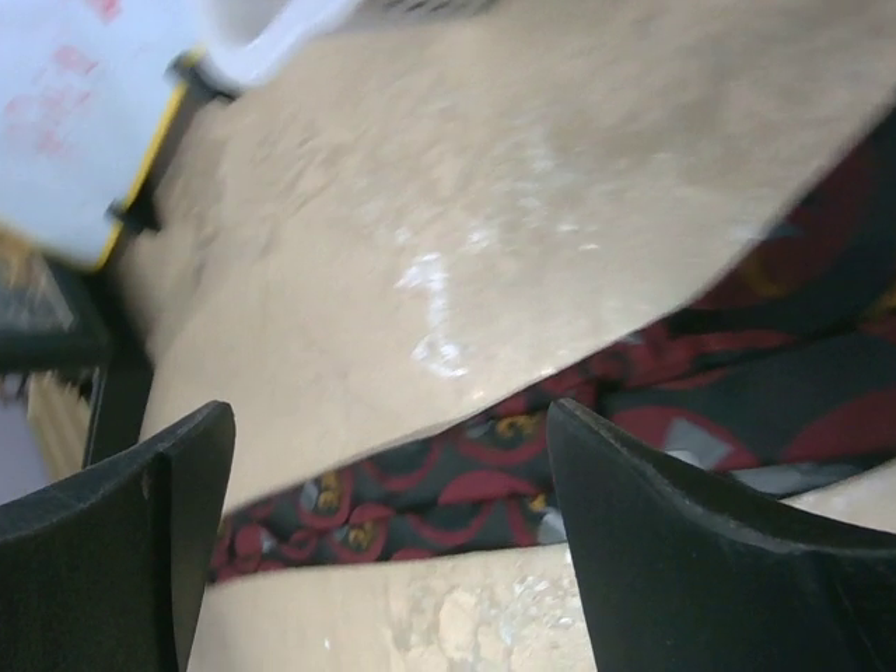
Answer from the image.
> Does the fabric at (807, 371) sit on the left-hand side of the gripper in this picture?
no
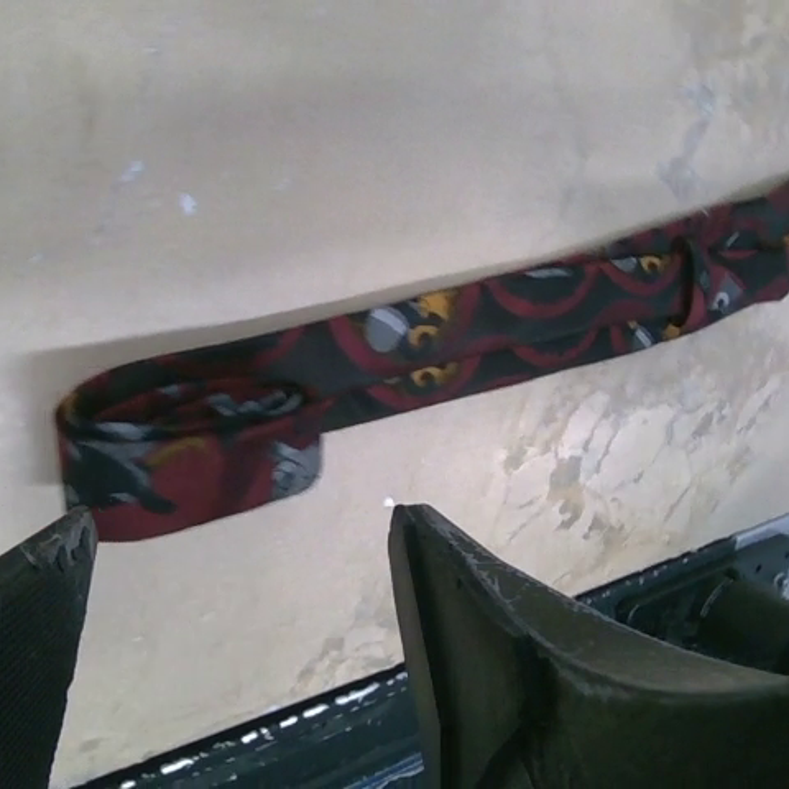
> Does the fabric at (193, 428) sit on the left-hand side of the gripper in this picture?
yes
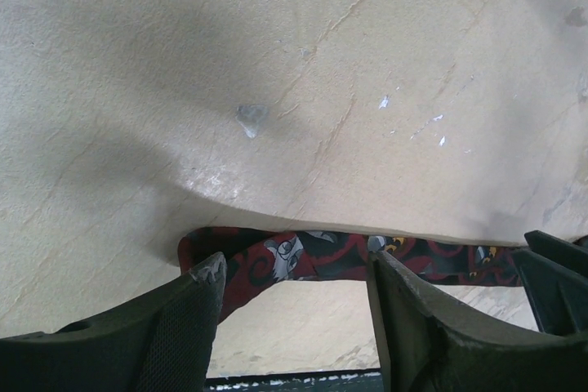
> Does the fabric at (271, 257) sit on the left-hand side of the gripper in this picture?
yes
